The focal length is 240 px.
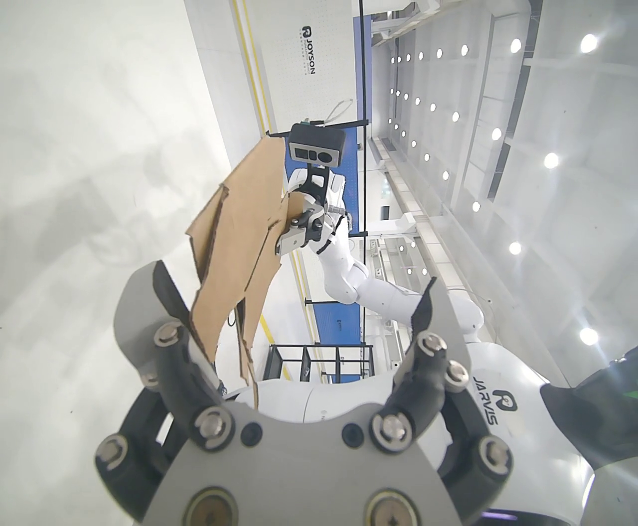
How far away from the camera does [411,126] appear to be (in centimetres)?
626.1

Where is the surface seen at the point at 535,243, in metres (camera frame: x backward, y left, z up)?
(-3.623, -3.696, 0.383)

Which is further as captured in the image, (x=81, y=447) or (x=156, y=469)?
(x=81, y=447)

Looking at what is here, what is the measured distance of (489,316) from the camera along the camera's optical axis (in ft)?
14.955

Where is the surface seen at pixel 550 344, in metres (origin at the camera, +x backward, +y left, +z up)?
(-3.495, -3.877, -1.221)

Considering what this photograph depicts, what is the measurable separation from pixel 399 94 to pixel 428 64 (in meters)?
0.916

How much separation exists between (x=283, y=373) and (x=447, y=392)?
305.6 centimetres

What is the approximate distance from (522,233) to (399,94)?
485.3cm

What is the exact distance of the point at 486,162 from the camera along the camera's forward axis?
4334 mm

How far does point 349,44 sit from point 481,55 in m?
3.711

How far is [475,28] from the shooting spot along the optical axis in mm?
3908

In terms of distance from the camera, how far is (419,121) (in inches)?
239.83

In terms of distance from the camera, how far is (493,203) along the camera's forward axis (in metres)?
4.344

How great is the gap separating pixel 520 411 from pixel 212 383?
1.484ft

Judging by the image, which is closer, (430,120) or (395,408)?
(395,408)

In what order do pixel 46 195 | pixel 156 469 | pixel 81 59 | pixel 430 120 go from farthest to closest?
1. pixel 430 120
2. pixel 81 59
3. pixel 46 195
4. pixel 156 469

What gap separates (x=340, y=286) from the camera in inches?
22.91

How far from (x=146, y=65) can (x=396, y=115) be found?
7863 mm

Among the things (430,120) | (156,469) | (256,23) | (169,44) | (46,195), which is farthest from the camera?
(430,120)

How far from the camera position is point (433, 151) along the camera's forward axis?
228.71 inches

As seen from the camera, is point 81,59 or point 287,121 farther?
point 287,121

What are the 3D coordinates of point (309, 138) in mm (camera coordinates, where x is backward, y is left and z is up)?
(-274, -5, 150)

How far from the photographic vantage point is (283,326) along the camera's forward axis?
306.5 cm
